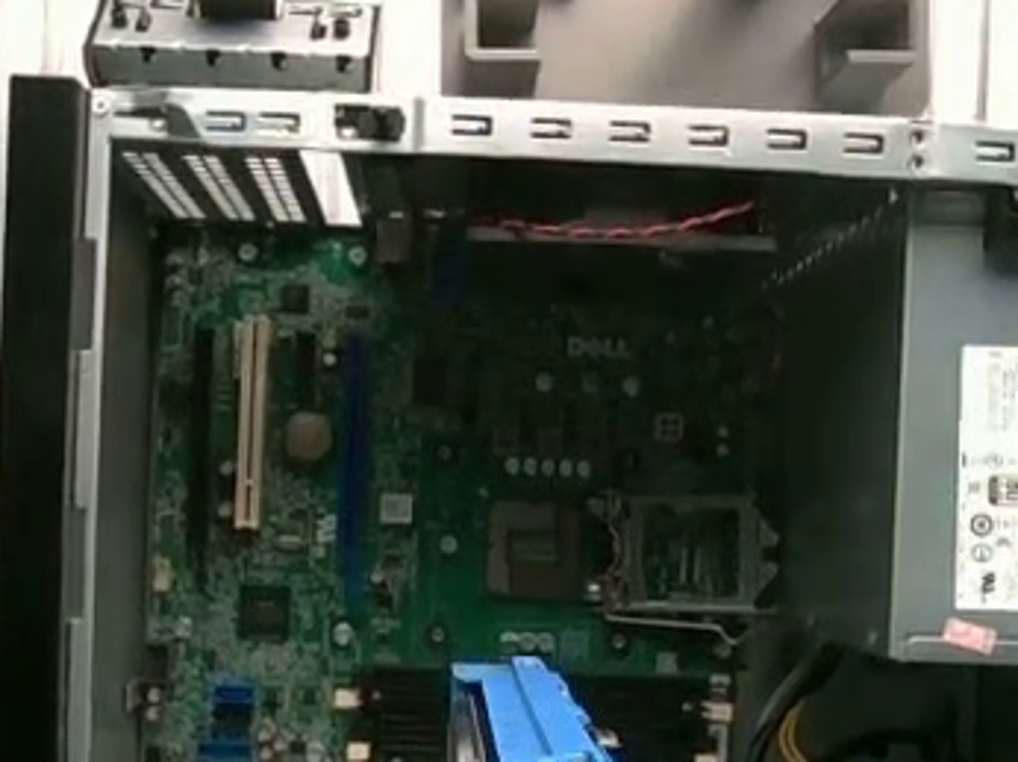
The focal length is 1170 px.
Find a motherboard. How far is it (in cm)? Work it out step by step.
Location: (481, 454)
Edges: (149, 521), (770, 547)
Size in the image = √((770 − 149)² + (547 − 521)²) = 622 px
True size ≈ 25.0 cm
Distance from the camera = focal length × true size ÷ size in the image = 1170 × 25.0 ÷ 622 = 47.0 cm
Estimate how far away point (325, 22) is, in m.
0.368
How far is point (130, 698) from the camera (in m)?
0.461
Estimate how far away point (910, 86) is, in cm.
49.2
